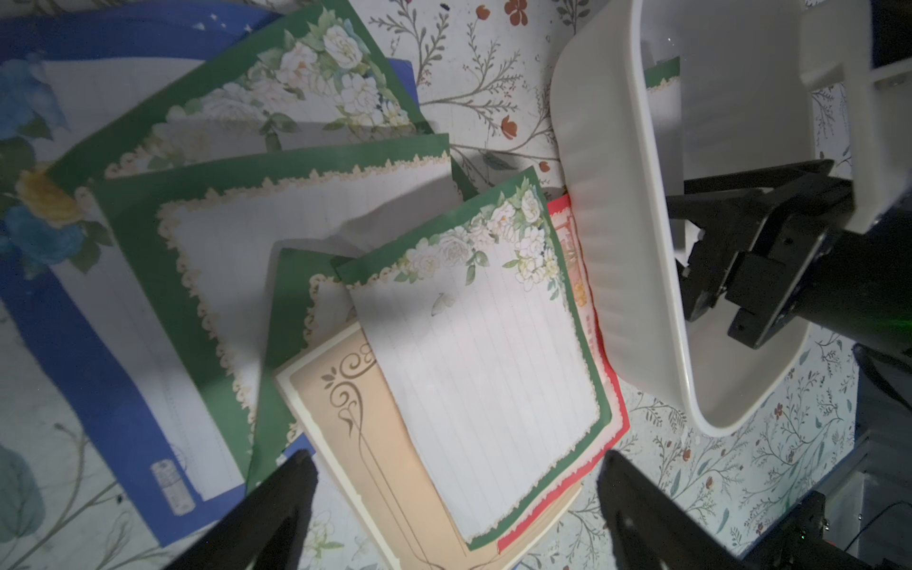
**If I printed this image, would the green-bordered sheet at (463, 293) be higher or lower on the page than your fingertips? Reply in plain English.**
In the image, the green-bordered sheet at (463, 293) appears higher than the fingertips.

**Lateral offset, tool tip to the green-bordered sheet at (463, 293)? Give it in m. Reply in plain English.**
To line the gripper up with the green-bordered sheet at (463, 293), it needs to move 0.004 m to the right.

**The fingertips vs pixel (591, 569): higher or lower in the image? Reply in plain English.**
In the image, the fingertips appear higher than pixel (591, 569).

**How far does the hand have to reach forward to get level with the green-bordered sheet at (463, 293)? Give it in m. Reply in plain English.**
Along the tool axis, the green-bordered sheet at (463, 293) sits beyond the tool tip by 0.072 m.

